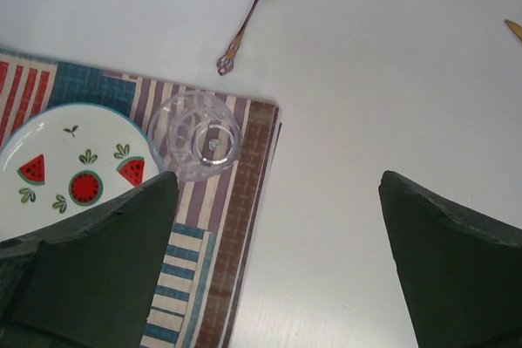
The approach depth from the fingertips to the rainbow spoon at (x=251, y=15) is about 29.9 cm.
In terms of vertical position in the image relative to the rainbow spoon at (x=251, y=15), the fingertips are further down.
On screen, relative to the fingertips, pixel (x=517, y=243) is lower.
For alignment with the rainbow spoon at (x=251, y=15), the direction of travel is left.
